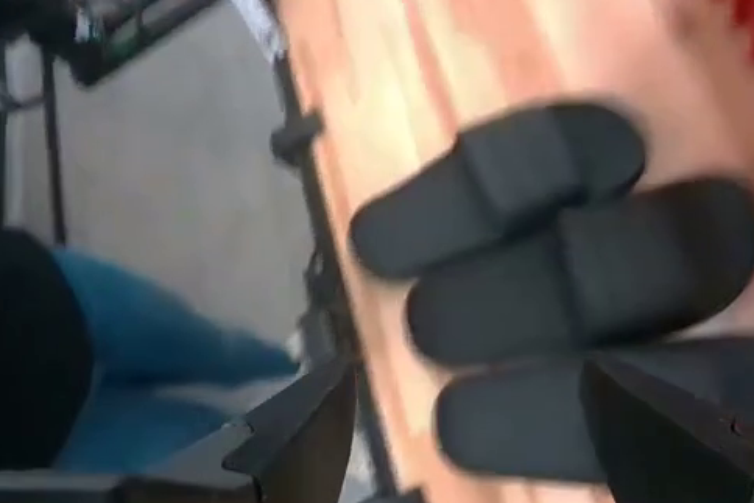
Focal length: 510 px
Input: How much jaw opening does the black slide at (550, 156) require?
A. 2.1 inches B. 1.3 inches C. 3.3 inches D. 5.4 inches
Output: C. 3.3 inches
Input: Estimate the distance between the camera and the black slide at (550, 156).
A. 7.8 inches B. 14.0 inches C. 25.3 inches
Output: B. 14.0 inches
